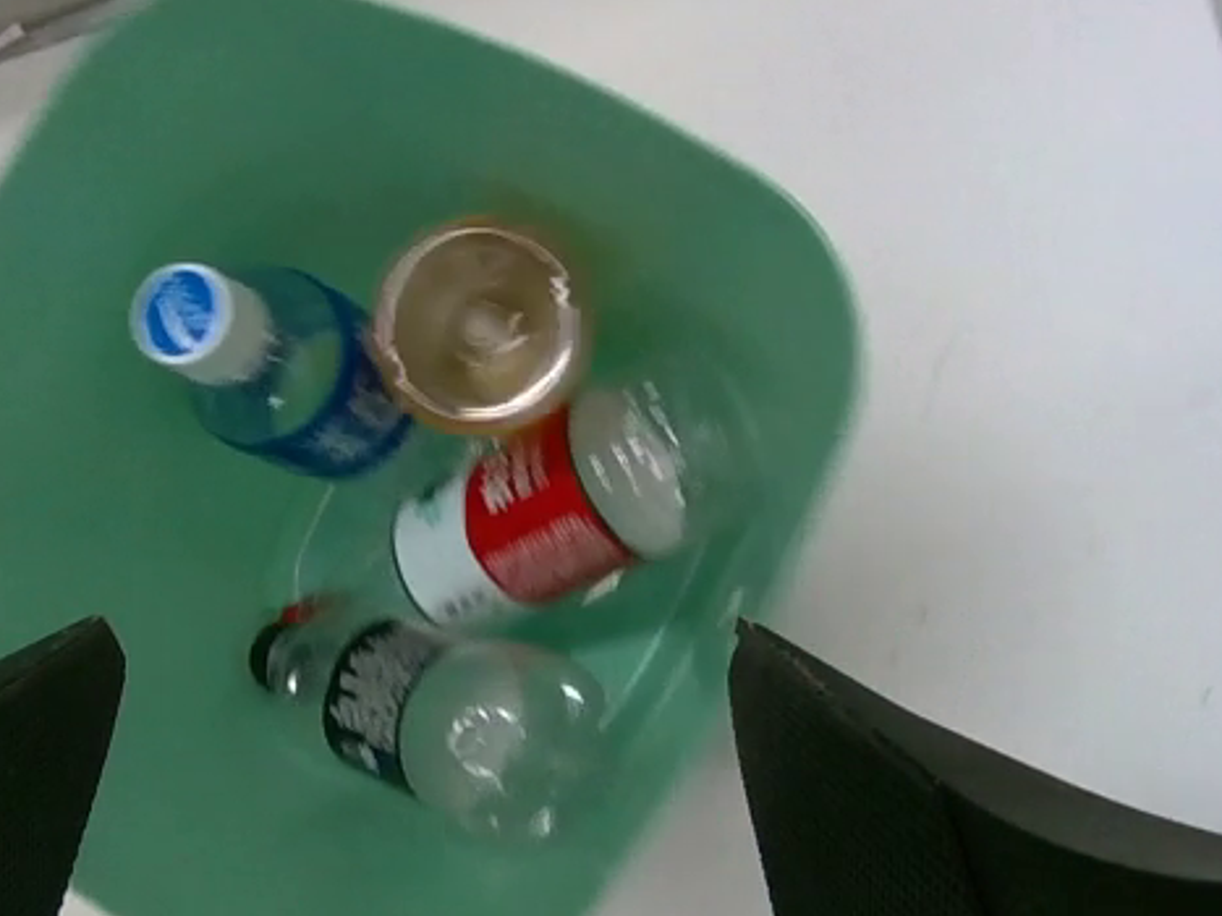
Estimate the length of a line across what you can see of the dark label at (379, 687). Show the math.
True span ≈ 5.2 cm
Opposite edges: (361, 770), (394, 625)
Span in the image = √((394 - 361)² + (770 - 625)²) = 149 px
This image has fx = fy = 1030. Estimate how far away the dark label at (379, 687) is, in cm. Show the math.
Depth = focal length · true span / span in the image = 1030 · 5.2 / 149 = 35.9 cm
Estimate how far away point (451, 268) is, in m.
0.302
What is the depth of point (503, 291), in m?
0.303
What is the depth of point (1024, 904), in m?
0.072
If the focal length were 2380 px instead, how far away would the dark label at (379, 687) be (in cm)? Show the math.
Depth = focal length · true span / span in the image = 2380 · 5.2 / 149 = 83.1 cm
